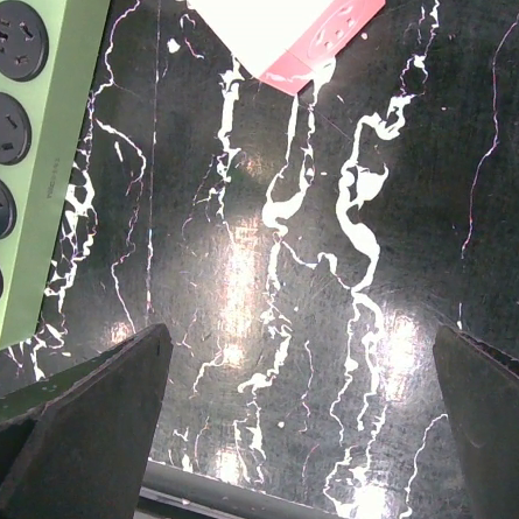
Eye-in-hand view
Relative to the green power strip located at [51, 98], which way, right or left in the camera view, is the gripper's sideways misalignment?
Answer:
right
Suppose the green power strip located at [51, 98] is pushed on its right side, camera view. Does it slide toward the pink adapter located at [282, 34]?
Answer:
no
